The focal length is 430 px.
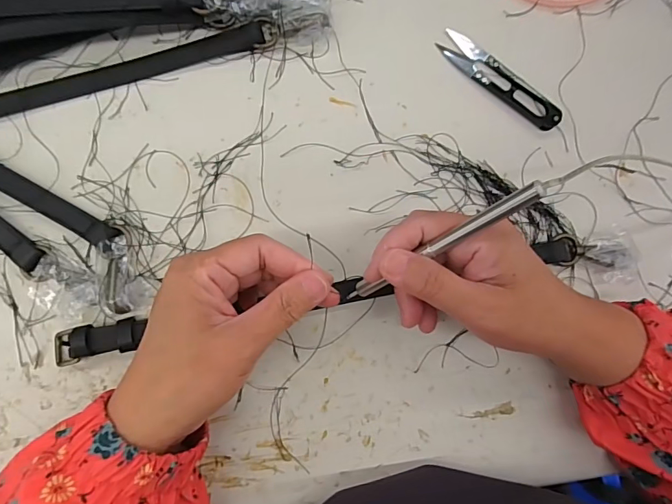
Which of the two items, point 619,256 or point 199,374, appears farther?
point 619,256

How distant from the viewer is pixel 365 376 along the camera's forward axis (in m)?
0.294

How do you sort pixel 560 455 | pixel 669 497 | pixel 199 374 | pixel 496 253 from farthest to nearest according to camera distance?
pixel 560 455
pixel 669 497
pixel 496 253
pixel 199 374

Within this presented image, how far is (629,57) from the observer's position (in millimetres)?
320

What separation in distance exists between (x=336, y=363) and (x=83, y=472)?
0.499 ft

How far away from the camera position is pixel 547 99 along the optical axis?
1.037 ft

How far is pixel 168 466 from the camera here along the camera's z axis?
8.13 inches

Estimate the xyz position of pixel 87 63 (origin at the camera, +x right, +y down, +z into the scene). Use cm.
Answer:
(-17.0, -12.8, 29.6)

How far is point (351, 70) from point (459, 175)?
4.25 inches

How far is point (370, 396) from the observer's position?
29.3cm

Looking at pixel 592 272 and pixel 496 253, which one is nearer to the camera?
pixel 496 253

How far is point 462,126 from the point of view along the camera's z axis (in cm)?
31.2

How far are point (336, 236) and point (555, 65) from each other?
207 mm

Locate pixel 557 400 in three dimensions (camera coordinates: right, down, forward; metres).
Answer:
(0.154, 0.103, 0.302)

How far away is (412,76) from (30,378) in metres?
0.326

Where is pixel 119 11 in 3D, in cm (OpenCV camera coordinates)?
(-13.8, -15.3, 27.7)

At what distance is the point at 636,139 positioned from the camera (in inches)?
12.50

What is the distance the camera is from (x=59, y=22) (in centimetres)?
27.7

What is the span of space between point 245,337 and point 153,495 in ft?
0.288

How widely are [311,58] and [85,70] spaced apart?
6.08 inches

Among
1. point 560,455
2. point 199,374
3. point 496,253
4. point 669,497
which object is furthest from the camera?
point 560,455

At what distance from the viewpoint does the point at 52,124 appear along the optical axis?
291 millimetres

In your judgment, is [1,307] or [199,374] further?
[1,307]
